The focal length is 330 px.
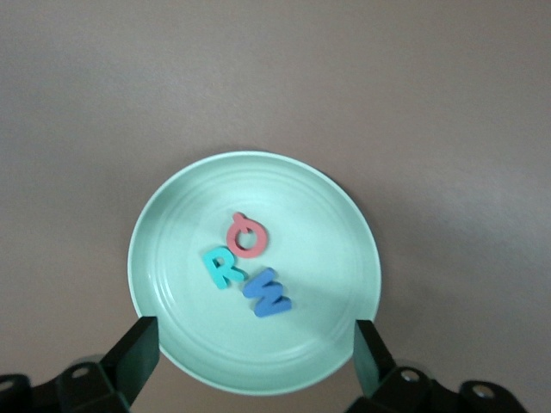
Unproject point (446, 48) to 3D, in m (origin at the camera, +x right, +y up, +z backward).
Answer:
(0.125, 0.120, -0.245)

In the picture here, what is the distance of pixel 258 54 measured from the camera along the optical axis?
257mm

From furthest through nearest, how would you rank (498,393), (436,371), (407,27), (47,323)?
(47,323)
(436,371)
(407,27)
(498,393)

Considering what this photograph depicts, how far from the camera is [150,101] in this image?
270 millimetres

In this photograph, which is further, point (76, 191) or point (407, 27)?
point (76, 191)

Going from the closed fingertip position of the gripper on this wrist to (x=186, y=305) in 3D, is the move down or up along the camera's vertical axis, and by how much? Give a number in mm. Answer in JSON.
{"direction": "down", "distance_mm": 21}

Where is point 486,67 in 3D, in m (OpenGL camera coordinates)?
(0.154, 0.106, -0.245)

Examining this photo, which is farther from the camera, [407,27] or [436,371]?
[436,371]

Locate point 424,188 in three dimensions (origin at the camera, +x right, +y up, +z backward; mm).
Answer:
(115, 17, -262)

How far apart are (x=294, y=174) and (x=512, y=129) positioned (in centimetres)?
16.8

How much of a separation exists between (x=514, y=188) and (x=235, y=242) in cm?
22.3

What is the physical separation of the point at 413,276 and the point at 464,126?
124mm

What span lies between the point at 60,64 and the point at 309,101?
0.206 metres

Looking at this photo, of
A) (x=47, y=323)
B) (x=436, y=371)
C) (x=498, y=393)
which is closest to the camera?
(x=498, y=393)

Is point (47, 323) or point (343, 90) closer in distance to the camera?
point (343, 90)

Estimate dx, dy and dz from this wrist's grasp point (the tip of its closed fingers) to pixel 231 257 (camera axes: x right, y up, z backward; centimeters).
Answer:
(-2.8, 2.3, -10.9)

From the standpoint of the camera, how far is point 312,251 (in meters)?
0.273

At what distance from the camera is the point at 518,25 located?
0.239 m

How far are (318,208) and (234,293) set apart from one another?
0.335ft

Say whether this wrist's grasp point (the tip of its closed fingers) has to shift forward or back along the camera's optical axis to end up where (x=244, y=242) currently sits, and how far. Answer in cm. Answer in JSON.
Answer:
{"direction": "forward", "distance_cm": 11.4}

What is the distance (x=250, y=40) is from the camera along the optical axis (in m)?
0.256

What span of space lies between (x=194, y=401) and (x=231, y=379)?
6.2 cm

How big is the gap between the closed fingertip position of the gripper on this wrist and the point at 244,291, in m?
0.113

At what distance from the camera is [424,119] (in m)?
0.254

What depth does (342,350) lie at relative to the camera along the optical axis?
10.42 inches

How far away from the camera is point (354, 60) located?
0.252 meters

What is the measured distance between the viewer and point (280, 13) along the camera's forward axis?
0.251 m
